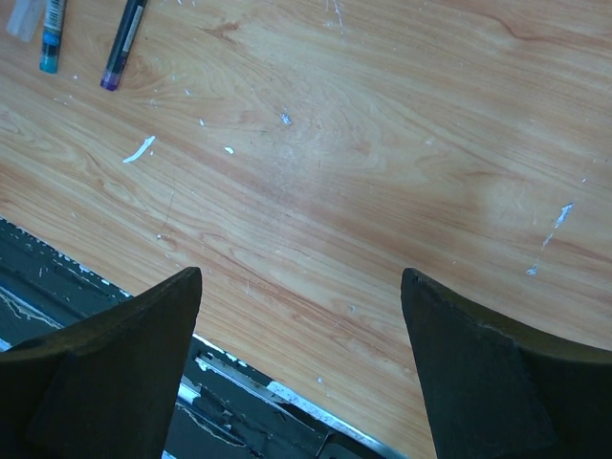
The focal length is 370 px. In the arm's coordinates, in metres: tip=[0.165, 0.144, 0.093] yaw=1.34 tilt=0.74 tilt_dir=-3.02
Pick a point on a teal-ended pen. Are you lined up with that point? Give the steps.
Teal-ended pen: pixel (54, 18)
Where the gripper would land if lowered straight down: (334, 235)
Error right in the picture ≈ -0.199 m
Error up in the picture ≈ 0.142 m
Picture right, in the arm's axes = (cos(yaw), sin(yaw)) = (cos(1.34), sin(1.34)) = (0.229, 0.973)
Picture up, in the arm's axes = (-sin(yaw), cos(yaw)) = (-0.973, 0.229)
Move = error right × picture right + error up × picture up = -0.199 × (0.229, 0.973) + 0.142 × (-0.973, 0.229) = (-0.184, -0.161) m
New position = tip + move = (0.165, 0.144) + (-0.184, -0.161) = (-0.019, -0.017) m
Length of the move = √((-0.184)² + (-0.161)²) = 0.244 m
Lined up (within 0.02 m)? 0.244 ≥ 0.02, so no
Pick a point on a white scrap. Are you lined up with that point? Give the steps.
White scrap: pixel (149, 141)
Where the gripper would land if lowered straight down: (334, 235)
Error right in the picture ≈ -0.131 m
Error up in the picture ≈ 0.059 m
Picture right, in the arm's axes = (cos(yaw), sin(yaw)) = (cos(1.34), sin(1.34)) = (0.229, 0.973)
Picture up, in the arm's axes = (-sin(yaw), cos(yaw)) = (-0.973, 0.229)
Move = error right × picture right + error up × picture up = -0.131 × (0.229, 0.973) + 0.059 × (-0.973, 0.229) = (-0.087, -0.114) m
New position = tip + move = (0.165, 0.144) + (-0.087, -0.114) = (0.078, 0.030) m
Length of the move = √((-0.087)² + (-0.114)²) = 0.143 m
Lined up (within 0.02 m)? 0.143 ≥ 0.02, so no
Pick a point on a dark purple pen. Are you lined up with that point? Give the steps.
Dark purple pen: pixel (120, 48)
Where the gripper would land if lowered straight down: (334, 235)
Error right in the picture ≈ -0.143 m
Error up in the picture ≈ 0.118 m
Picture right, in the arm's axes = (cos(yaw), sin(yaw)) = (cos(1.34), sin(1.34)) = (0.229, 0.973)
Picture up, in the arm's axes = (-sin(yaw), cos(yaw)) = (-0.973, 0.229)
Move = error right × picture right + error up × picture up = -0.143 × (0.229, 0.973) + 0.118 × (-0.973, 0.229) = (-0.148, -0.112) m
New position = tip + move = (0.165, 0.144) + (-0.148, -0.112) = (0.017, 0.032) m
Length of the move = √((-0.148)² + (-0.112)²) = 0.186 m
Lined up (within 0.02 m)? 0.186 ≥ 0.02, so no
